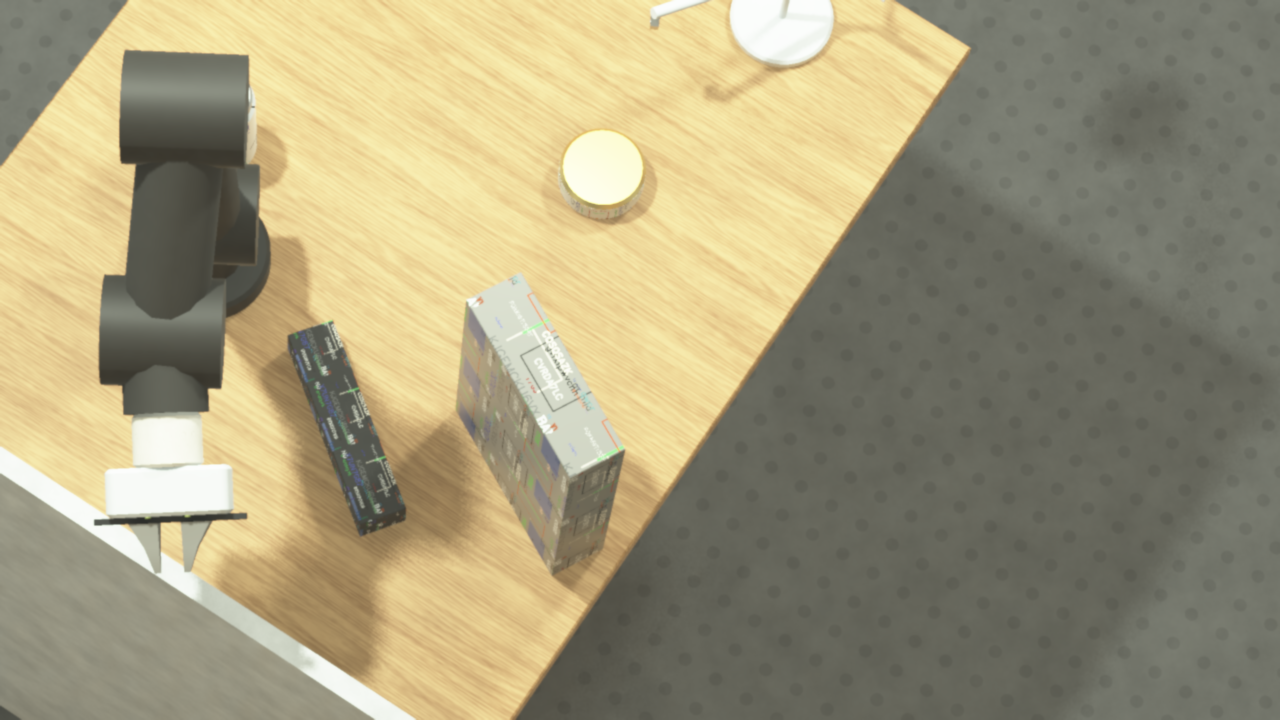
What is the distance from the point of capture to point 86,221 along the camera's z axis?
162.60 inches

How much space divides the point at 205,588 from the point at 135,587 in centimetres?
12.2

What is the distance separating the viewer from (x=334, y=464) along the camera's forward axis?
4.048m

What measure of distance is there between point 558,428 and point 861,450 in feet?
4.388

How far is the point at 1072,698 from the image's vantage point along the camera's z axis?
16.326 feet

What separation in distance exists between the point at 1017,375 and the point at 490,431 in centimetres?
126.5

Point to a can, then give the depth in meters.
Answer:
(601, 173), 4.146 meters

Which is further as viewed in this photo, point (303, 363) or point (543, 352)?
point (303, 363)

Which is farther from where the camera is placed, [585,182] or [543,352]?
[585,182]

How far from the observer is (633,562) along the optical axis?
499.1 cm

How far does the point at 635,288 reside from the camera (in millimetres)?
4148

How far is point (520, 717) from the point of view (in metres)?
4.922

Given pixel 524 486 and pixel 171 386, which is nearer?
pixel 171 386

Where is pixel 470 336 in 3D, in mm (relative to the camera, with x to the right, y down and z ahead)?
(-154, -21, 3854)

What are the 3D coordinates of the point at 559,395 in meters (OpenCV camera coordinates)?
(-0.071, 0.031, 3.771)

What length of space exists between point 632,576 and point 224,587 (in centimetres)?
103.7

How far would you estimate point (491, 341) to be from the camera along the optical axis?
12.410ft

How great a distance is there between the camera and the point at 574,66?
13.839 feet
